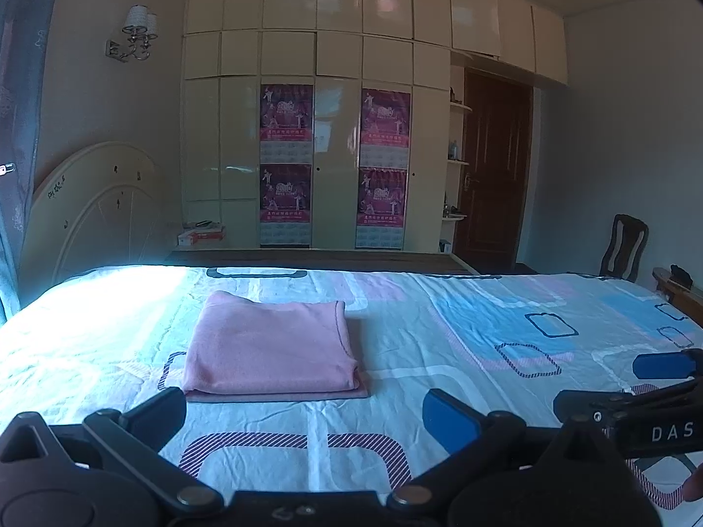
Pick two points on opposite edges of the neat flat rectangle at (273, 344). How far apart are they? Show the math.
Actual span ~ 24.5 cm
Opposite edges: (188, 346), (351, 344)
Apparent span = sqrt((351 - 188)**2 + (346 - 344)**2) = 163 px
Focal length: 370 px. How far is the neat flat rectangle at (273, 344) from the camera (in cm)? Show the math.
Depth = focal length * actual span / apparent span = 370 * 24.5 / 163 = 55.6 cm
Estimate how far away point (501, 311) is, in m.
0.739
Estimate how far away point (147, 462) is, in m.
0.070
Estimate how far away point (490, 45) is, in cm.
221.4
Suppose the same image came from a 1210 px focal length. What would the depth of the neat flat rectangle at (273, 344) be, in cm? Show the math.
Depth = focal length * actual span / apparent span = 1210 * 24.5 / 163 = 181.9 cm
